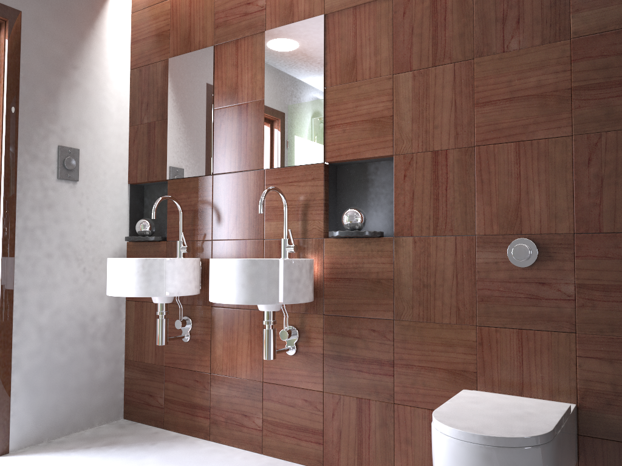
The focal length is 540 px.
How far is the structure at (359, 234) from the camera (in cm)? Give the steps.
Edge pixels: (328, 234), (384, 234)
Actual span: about 22.3 cm
Span in the image = 384 - 328 = 56 px
Distance from the camera = focal length * actual span / span in the image = 540 * 22.3 / 56 = 215.0 cm
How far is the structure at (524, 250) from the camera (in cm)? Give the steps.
Edge pixels: (507, 252), (538, 252)
Actual span: about 10.3 cm
Span in the image = 538 - 507 = 31 px
Distance from the camera = focal length * actual span / span in the image = 540 * 10.3 / 31 = 179.4 cm
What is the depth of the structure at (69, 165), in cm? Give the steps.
Edge pixels: (68, 146), (67, 180)
Actual span: about 16.4 cm
Span in the image = sqrt((68 - 67)^2 + (180 - 146)^2) = 34 px
Distance from the camera = focal length * actual span / span in the image = 540 * 16.4 / 34 = 260.5 cm
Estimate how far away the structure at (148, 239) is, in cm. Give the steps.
Edge pixels: (124, 238), (166, 238)
Actual span: about 22.1 cm
Span in the image = 166 - 124 = 42 px
Distance from the camera = focal length * actual span / span in the image = 540 * 22.1 / 42 = 284.1 cm
